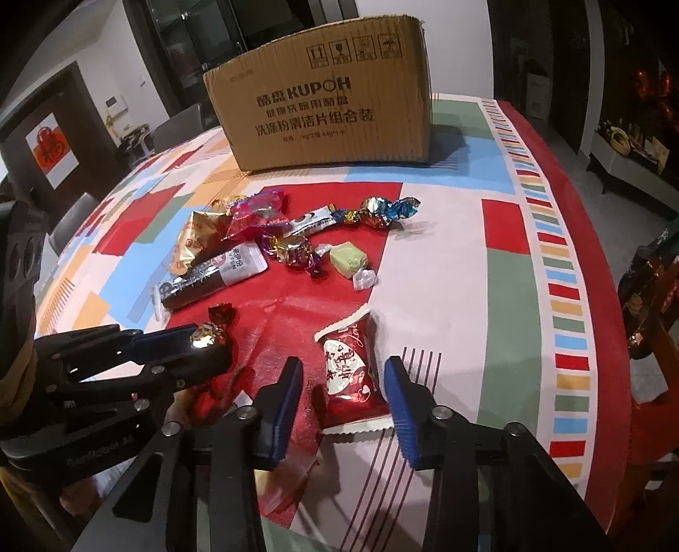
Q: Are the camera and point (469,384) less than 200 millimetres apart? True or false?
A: True.
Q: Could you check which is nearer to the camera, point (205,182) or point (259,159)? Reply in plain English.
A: It looks like point (259,159) is nearer.
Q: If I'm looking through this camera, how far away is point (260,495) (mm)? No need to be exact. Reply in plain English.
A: That's 95 millimetres.
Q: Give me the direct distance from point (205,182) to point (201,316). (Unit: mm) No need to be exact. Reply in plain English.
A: Roughly 274 millimetres.
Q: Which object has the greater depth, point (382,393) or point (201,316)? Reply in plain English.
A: Point (201,316), by depth.
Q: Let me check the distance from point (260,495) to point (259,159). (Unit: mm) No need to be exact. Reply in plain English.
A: Around 324 millimetres, point to point.
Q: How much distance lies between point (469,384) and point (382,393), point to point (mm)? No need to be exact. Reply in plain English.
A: Somewhere around 45 millimetres.
